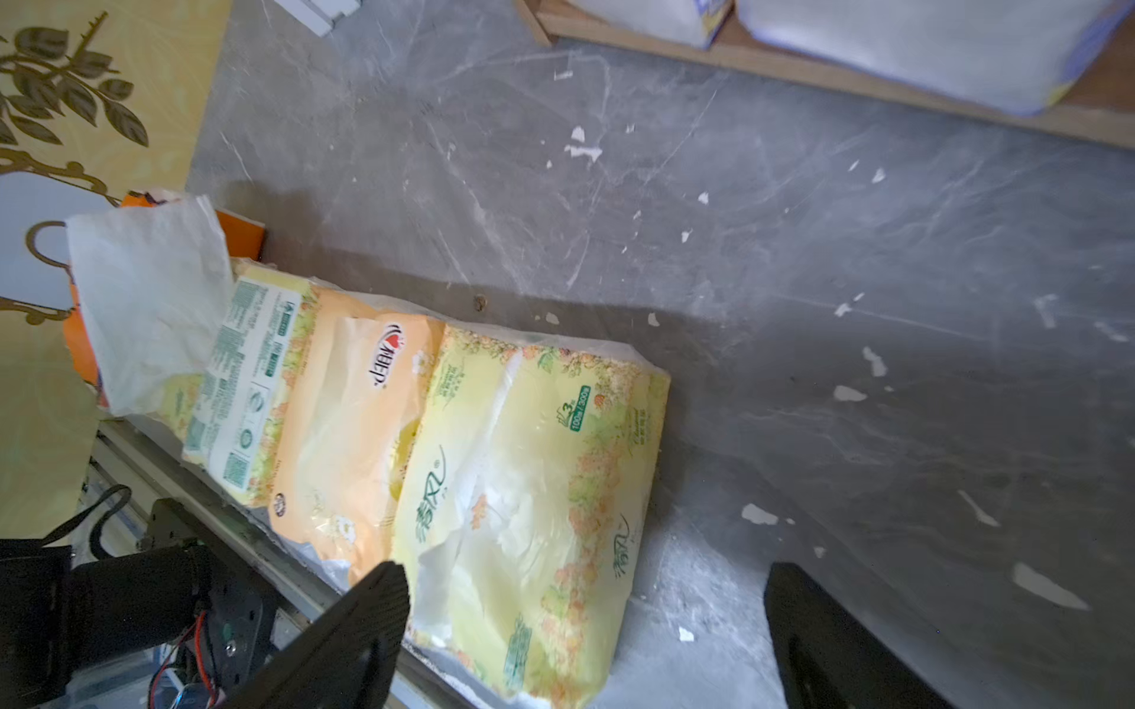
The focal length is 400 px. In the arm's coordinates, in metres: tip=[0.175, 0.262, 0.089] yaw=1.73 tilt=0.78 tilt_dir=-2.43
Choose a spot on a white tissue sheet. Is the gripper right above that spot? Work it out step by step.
White tissue sheet: at (151, 274)
Going straight down, the gripper lands at: (673, 518)
Gap right in the image ≈ -0.309 m
Gap up in the image ≈ 0.123 m
Image right, in the arm's axes = (cos(yaw), sin(yaw)) = (cos(1.73), sin(1.73)) = (-0.159, 0.987)
Image up, in the arm's axes = (-sin(yaw), cos(yaw)) = (-0.987, -0.159)
Move = gap right × image right + gap up × image up = -0.309 × (-0.159, 0.987) + 0.123 × (-0.987, -0.159) = (-0.072, -0.325) m
Goal = tip + move = (0.175, 0.262) + (-0.072, -0.325) = (0.103, -0.063) m
Length of the move = √((-0.072)² + (-0.325)²) = 0.333 m
Lined up (within 0.02 m)? 0.333 ≥ 0.02, so no
